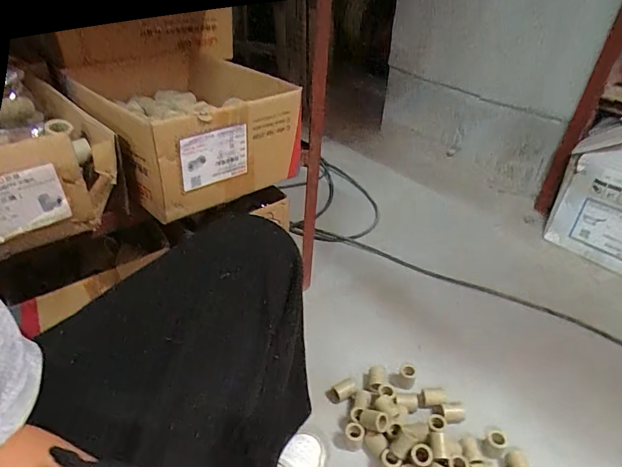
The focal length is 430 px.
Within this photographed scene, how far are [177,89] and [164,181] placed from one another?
29.6cm

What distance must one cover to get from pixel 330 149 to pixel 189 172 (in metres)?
1.02

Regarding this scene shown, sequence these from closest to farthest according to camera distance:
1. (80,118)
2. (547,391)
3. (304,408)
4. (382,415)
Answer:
(80,118) < (304,408) < (382,415) < (547,391)

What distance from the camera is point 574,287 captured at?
1037 millimetres

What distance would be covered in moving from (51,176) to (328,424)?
54.0 cm

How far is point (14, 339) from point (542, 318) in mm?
889

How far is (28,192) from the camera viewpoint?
1.312ft

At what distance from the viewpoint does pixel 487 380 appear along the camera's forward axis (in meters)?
0.77

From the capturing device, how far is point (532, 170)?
1.25 metres

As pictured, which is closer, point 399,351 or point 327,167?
point 399,351

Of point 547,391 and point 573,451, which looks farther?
point 547,391

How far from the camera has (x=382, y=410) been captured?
658mm

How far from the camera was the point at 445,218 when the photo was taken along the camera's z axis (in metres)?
1.27

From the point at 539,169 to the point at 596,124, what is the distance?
0.25 m

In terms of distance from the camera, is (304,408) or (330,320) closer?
(304,408)

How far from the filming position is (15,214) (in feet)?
1.32

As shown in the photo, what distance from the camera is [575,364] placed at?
798mm

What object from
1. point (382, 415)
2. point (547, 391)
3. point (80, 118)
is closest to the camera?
point (80, 118)

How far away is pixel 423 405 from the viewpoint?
72.0 centimetres

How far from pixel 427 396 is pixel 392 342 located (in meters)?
0.14

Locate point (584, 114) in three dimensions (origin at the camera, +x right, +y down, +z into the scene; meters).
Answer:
(0.635, -0.275, 1.000)

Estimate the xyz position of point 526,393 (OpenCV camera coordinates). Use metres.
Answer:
(0.373, 0.276, 0.746)

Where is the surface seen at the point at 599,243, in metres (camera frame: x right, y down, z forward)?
(0.659, 0.023, 0.984)
